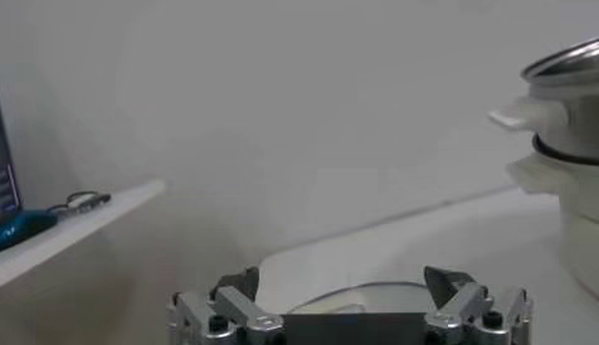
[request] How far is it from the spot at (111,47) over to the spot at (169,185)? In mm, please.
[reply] About 266 mm, straight-line.
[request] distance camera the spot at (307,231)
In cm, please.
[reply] I'd say 77.2 cm.
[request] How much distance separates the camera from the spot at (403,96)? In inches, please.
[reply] Close to 26.9 in.
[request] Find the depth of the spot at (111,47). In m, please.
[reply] Maybe 0.751 m.
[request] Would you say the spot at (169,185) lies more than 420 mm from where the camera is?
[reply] yes
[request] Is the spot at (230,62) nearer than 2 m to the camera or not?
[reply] yes
